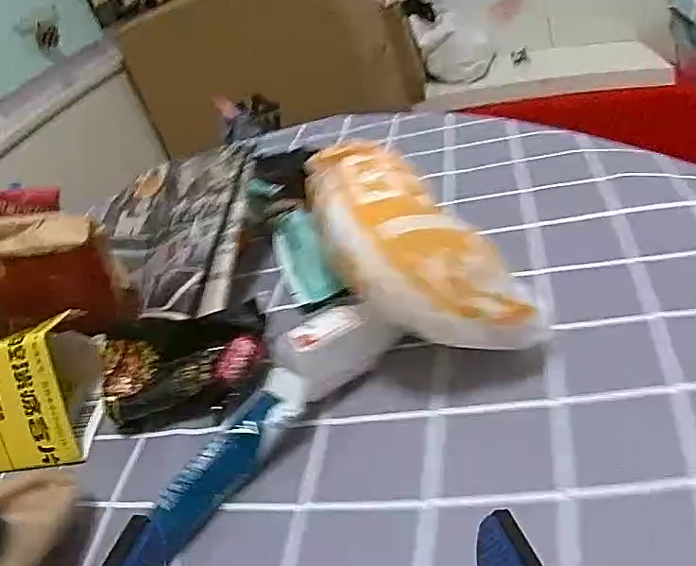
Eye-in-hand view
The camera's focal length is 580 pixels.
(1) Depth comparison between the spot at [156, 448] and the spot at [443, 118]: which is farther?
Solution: the spot at [443, 118]
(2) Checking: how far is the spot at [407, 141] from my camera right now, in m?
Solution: approximately 0.359 m
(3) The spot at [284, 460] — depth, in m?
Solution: approximately 0.180 m
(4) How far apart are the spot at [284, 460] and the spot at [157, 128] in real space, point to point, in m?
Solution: approximately 1.085 m
